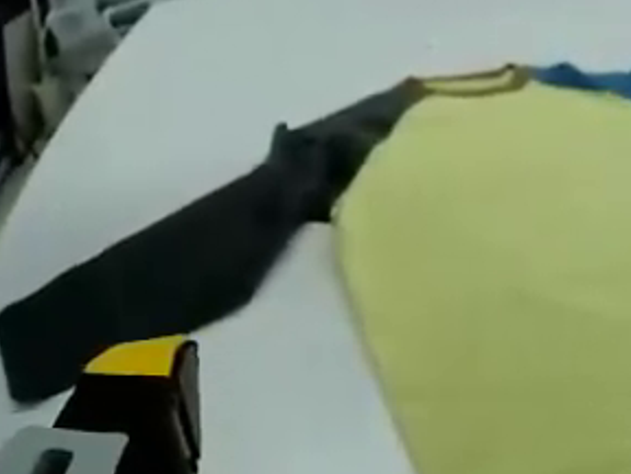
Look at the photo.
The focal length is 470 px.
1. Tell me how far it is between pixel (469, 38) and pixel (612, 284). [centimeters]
44 centimeters
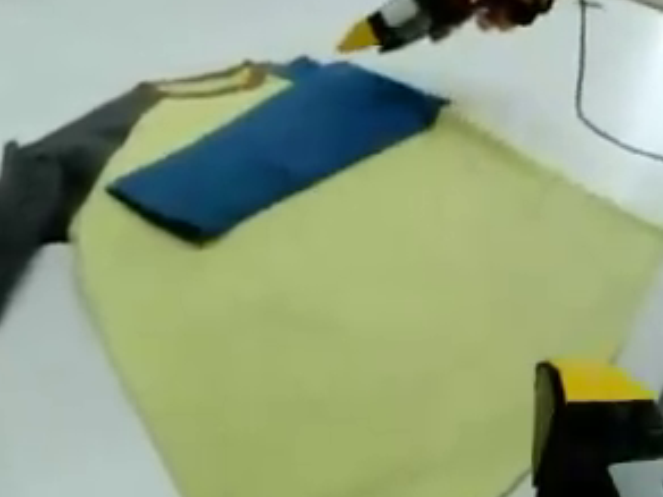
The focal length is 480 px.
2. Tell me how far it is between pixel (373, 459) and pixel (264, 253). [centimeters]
13 centimeters
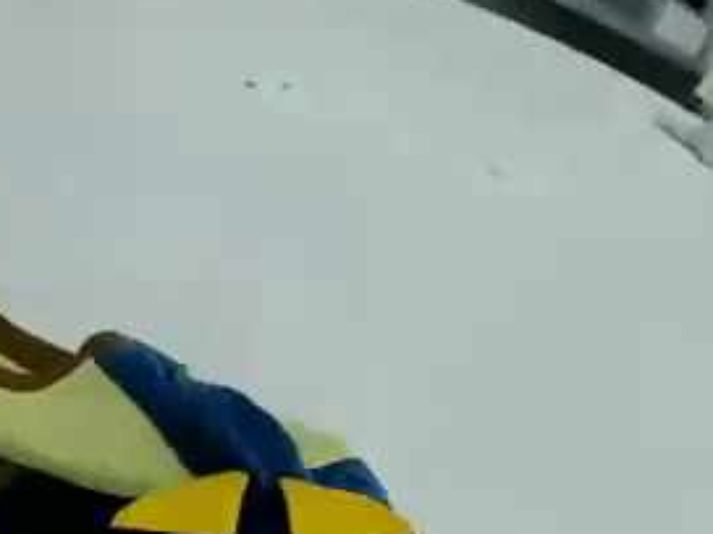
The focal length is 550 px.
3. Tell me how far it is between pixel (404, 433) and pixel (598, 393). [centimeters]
14 centimeters
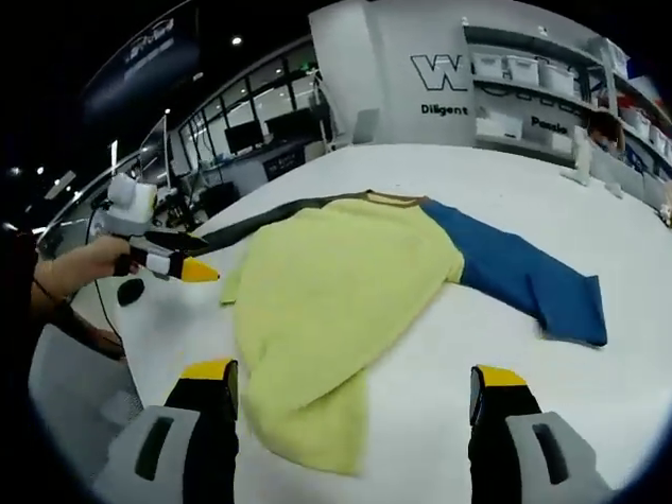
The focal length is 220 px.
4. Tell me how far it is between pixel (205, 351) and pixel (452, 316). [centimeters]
26 centimeters
